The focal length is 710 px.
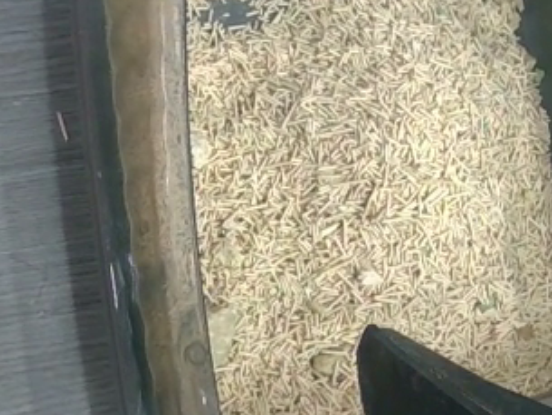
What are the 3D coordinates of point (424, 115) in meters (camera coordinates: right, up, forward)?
(0.070, 0.044, 0.361)

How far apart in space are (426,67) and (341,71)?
0.04 meters

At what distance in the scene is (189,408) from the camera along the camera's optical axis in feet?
0.76

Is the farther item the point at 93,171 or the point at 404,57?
the point at 404,57

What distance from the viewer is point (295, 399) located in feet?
1.04

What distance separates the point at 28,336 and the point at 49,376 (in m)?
0.02

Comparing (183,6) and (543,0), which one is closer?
(183,6)

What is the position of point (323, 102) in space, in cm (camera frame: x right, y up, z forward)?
(2.1, 4.9, 34.3)

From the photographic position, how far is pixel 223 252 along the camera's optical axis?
1.011 feet

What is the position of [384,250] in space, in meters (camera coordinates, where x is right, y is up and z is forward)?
(0.049, -0.021, 0.340)

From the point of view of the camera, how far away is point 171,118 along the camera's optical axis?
23.6 cm

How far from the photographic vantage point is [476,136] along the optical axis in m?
0.37

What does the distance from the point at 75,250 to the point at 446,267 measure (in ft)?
0.58

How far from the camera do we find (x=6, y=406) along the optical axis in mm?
284

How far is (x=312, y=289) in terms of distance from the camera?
324 millimetres

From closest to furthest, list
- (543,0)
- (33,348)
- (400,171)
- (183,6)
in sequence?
(183,6) < (33,348) < (400,171) < (543,0)

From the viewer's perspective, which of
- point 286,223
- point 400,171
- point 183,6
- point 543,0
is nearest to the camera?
point 183,6

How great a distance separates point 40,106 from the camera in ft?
1.00

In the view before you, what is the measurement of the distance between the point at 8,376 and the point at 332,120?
0.613 ft

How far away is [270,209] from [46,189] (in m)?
0.10

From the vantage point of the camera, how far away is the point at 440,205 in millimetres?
356

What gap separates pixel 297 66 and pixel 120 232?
0.461ft

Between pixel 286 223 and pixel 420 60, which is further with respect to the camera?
pixel 420 60
